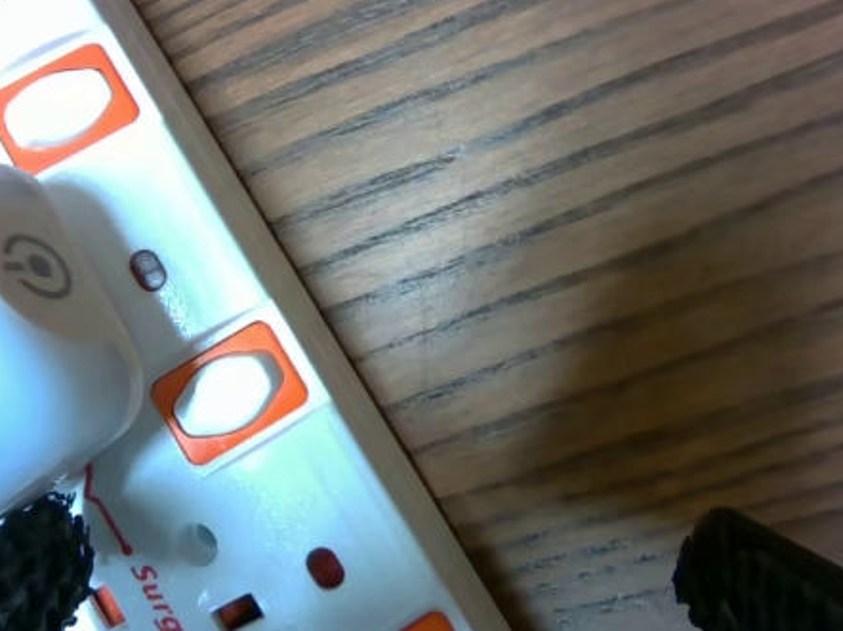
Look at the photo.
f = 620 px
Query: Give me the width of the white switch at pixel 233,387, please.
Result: 0.011 meters
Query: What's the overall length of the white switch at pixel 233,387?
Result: 0.018 meters
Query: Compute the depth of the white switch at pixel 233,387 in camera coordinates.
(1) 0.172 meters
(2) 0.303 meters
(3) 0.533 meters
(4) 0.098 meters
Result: 4
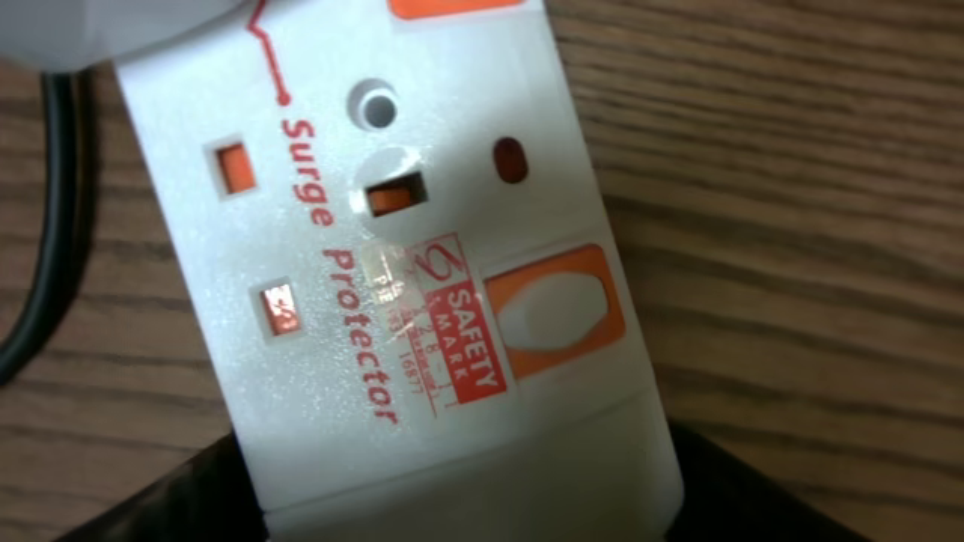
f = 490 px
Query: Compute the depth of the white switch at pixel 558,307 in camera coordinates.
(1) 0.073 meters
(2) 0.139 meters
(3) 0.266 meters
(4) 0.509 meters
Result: 1
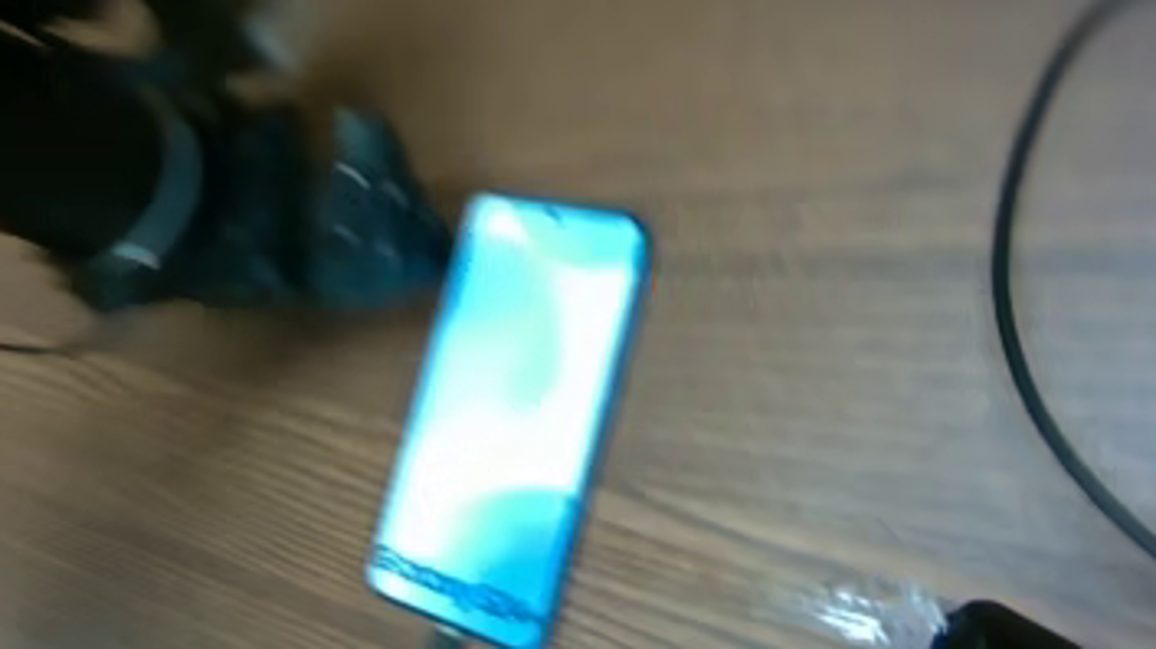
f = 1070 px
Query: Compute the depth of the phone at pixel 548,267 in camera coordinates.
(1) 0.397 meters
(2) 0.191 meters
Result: 1
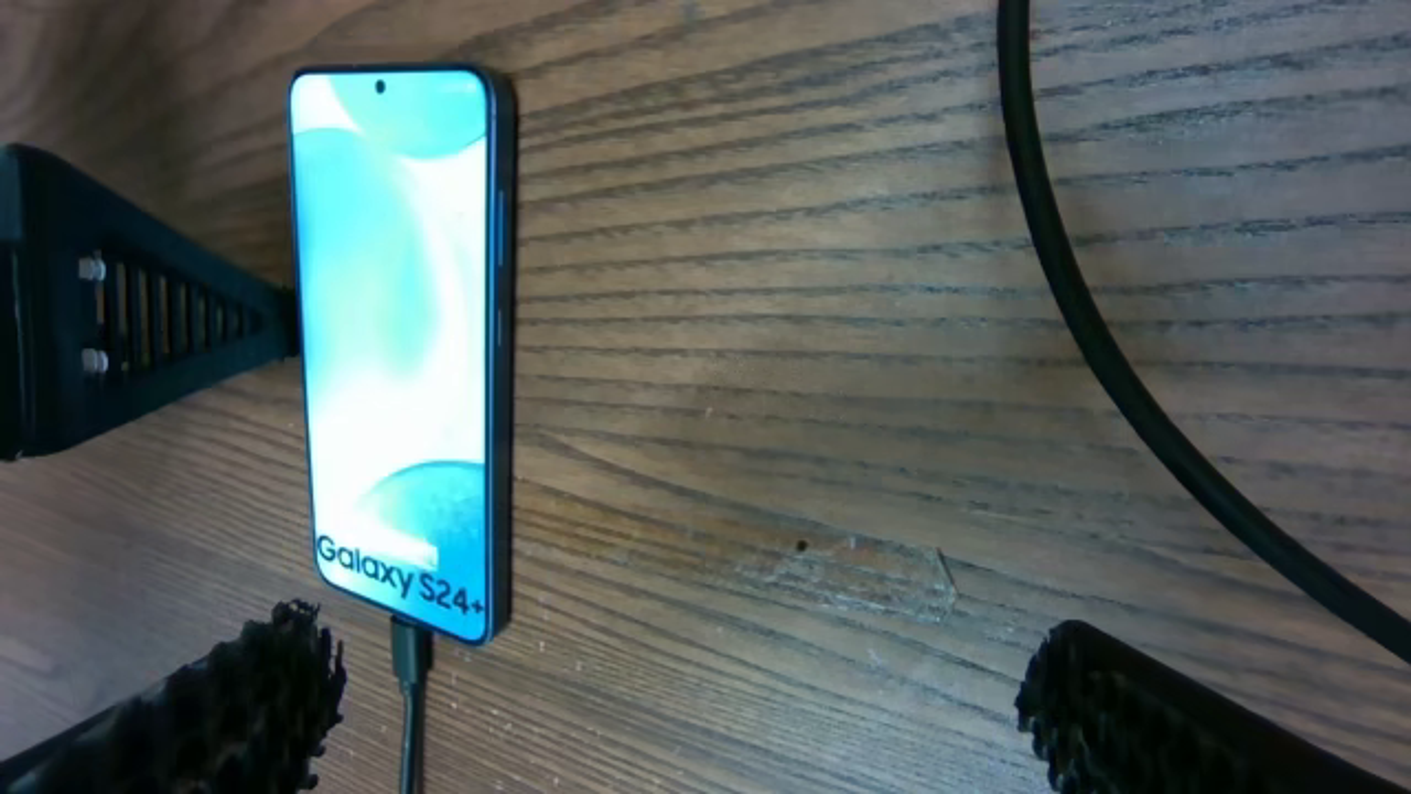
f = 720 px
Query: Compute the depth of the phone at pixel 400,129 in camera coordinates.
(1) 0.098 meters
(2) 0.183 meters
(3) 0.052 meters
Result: 2
